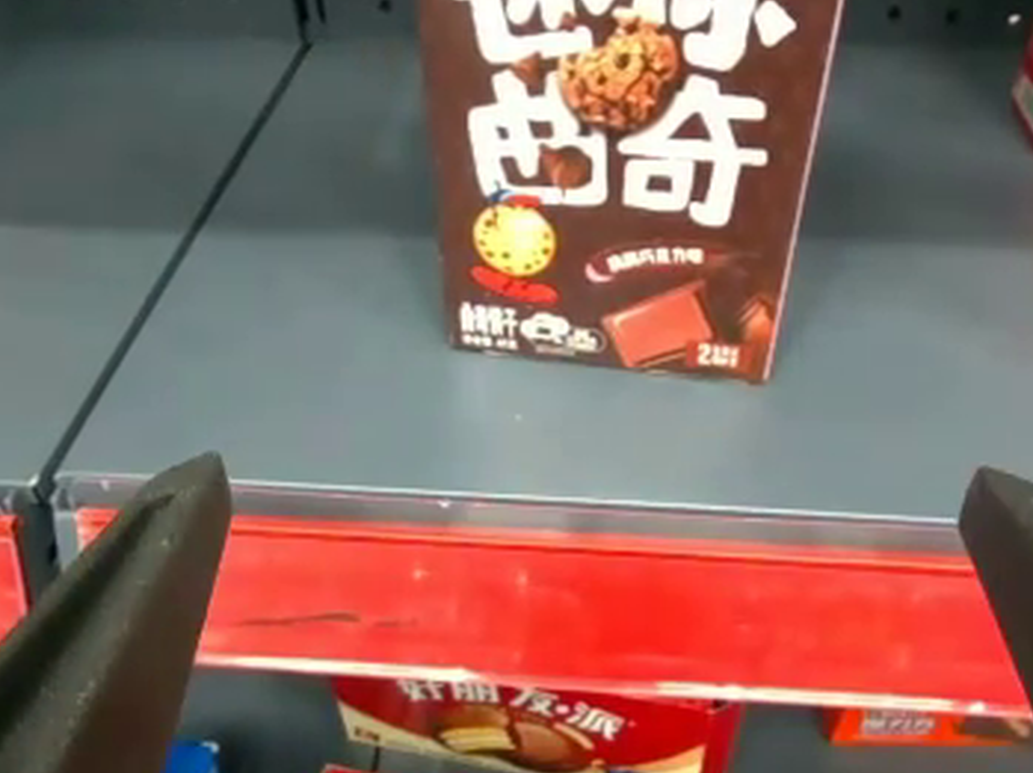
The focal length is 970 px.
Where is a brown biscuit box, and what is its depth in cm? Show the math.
Pixel: (620, 96)
Edges: (439, 185), (803, 185)
Size in the image = 803 - 439 = 364 px
Physical size ≈ 9.0 cm
Depth = focal length * physical size / size in the image = 970 * 9.0 / 364 = 24.0 cm
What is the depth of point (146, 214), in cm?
34.1
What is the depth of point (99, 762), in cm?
8.5
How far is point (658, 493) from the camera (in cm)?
23.6
